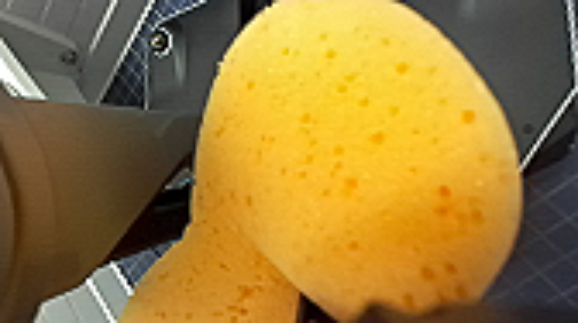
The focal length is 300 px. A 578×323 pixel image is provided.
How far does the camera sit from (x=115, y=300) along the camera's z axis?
88.8 centimetres

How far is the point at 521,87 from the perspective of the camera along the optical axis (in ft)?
1.098

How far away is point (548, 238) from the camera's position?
0.518 meters

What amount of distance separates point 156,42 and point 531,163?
61.1cm

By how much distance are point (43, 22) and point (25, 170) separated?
38.56 inches

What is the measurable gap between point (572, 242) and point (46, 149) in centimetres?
73.3

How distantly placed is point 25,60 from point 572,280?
4.241 feet

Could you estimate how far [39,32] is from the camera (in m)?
0.773

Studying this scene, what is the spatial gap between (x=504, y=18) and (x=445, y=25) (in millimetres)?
59

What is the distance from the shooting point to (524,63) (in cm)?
33.3

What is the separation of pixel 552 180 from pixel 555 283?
0.188 m

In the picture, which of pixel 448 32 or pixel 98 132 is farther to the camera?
pixel 448 32

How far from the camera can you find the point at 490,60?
34.7 centimetres

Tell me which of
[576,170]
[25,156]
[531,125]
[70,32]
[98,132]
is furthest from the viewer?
[70,32]

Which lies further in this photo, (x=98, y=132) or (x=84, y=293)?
(x=84, y=293)

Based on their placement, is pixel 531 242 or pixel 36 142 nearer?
pixel 36 142

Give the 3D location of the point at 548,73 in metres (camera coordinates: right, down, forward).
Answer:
(0.292, -0.099, 0.324)

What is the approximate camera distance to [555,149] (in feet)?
1.109

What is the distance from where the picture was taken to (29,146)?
0.094 meters

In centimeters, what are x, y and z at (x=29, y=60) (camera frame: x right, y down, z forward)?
(-65.8, -27.3, 77.9)

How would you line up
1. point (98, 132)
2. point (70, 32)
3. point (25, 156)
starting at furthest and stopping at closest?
point (70, 32), point (98, 132), point (25, 156)

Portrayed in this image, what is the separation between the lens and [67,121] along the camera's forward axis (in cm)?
11.2

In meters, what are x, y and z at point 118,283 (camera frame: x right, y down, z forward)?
(-0.510, 0.376, 0.940)
